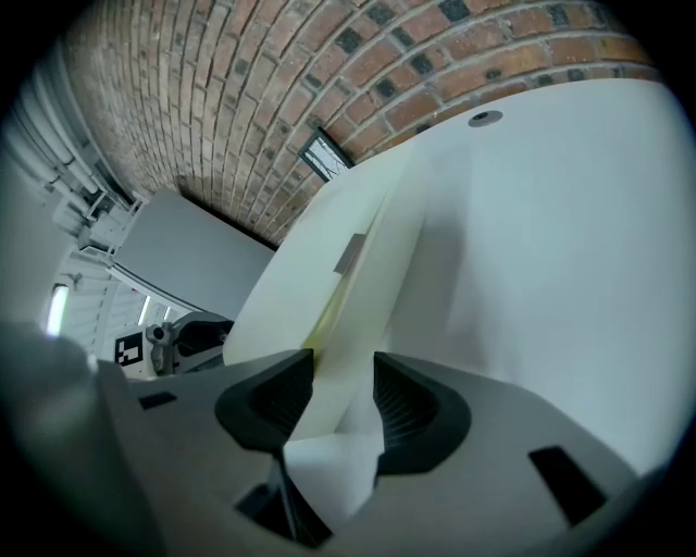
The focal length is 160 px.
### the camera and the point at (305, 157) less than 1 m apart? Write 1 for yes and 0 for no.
1

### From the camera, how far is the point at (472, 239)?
Roughly 0.120 m.

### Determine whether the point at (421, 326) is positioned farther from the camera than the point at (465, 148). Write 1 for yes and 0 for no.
0

